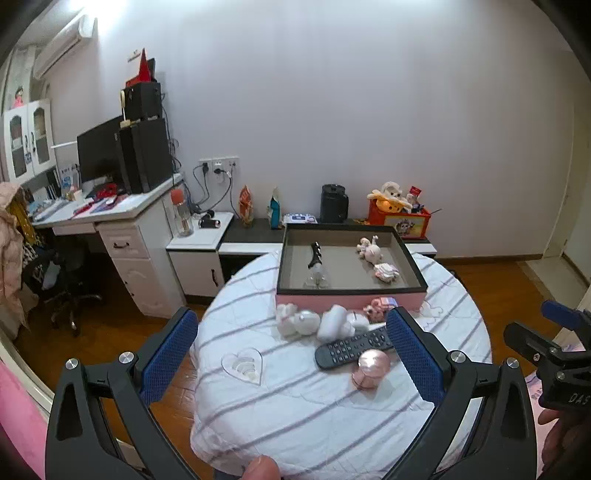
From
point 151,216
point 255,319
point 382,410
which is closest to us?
point 382,410

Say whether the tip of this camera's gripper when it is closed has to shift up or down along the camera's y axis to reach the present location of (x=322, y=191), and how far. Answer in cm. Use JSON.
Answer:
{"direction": "up", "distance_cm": 31.8}

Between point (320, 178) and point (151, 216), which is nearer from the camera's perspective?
point (151, 216)

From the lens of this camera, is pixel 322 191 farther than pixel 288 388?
Yes

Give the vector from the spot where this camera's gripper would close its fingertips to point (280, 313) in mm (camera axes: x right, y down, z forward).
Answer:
(-16, 80, 226)

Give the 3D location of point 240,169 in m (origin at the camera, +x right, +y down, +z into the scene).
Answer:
(-0.290, -0.427, 1.263)

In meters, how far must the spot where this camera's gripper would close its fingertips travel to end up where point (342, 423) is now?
0.237

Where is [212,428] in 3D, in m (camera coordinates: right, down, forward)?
(-0.112, 0.269, 0.232)

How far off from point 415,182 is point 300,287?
3.950 ft

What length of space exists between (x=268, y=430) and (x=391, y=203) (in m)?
1.098

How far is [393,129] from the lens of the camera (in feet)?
3.575

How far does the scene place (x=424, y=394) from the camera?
0.061m

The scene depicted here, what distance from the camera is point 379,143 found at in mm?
1145

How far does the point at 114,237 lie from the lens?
87.2 cm

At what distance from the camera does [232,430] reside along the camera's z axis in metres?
0.221

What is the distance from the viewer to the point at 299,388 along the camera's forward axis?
278 millimetres

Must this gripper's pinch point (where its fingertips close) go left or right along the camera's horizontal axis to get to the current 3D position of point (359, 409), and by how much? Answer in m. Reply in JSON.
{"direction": "right", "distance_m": 0.096}

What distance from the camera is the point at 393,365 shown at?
0.970 feet

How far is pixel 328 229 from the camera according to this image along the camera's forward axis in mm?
571

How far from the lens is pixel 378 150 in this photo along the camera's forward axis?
116.9cm

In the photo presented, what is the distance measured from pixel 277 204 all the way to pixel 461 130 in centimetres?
129.3

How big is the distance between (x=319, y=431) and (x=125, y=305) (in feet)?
5.309

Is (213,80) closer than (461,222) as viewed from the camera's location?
Yes

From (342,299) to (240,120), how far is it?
1125 millimetres

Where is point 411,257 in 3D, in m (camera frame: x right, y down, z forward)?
(0.261, 0.032, 0.440)

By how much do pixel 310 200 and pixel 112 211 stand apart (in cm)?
109.7

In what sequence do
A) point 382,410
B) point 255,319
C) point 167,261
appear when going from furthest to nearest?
1. point 167,261
2. point 255,319
3. point 382,410
